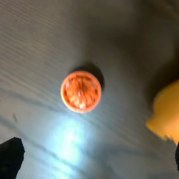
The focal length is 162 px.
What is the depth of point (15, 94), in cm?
22.9
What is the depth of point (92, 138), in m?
0.236
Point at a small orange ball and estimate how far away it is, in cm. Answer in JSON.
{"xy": [81, 90], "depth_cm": 20.2}
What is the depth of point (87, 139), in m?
0.236
